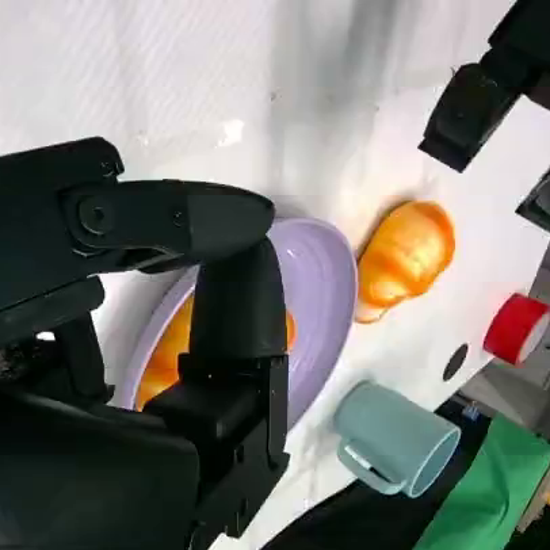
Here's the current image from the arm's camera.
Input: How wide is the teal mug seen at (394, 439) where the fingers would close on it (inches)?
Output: About 4.4 in.
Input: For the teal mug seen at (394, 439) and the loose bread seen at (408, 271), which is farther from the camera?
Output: The teal mug.
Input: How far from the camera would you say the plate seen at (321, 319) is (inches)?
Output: About 15.3 in.
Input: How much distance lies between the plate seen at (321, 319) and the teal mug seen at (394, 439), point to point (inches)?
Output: About 6.2 in.
